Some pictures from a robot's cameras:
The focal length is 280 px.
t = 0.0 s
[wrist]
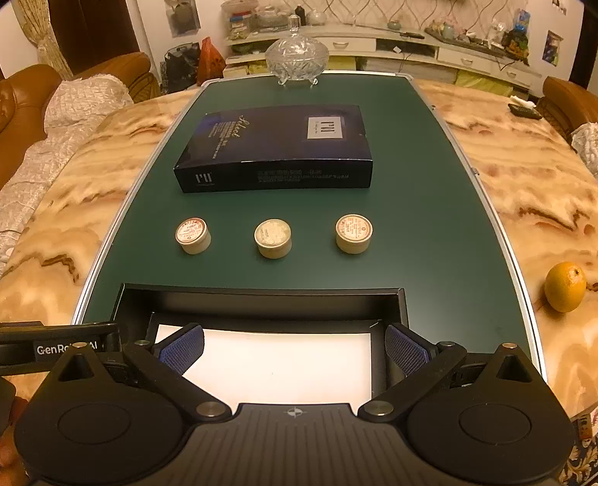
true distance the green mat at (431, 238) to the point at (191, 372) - 31 cm
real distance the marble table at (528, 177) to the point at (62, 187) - 101 cm
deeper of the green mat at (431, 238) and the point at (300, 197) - the point at (300, 197)
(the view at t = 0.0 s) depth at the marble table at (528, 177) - 42 cm
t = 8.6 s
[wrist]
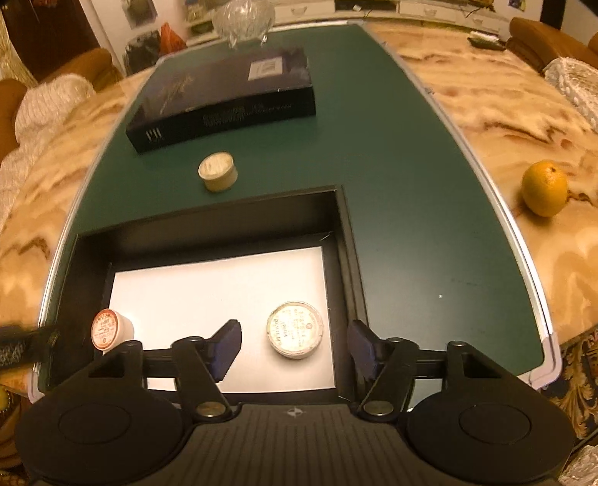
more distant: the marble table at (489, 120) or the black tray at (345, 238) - the marble table
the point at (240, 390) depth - 20 cm
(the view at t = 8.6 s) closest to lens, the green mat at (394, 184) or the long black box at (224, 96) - the green mat
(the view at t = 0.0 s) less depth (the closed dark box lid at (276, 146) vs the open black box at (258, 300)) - the open black box
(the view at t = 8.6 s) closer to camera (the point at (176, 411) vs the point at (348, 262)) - the point at (176, 411)
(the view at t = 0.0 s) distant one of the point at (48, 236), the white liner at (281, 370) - the point at (48, 236)
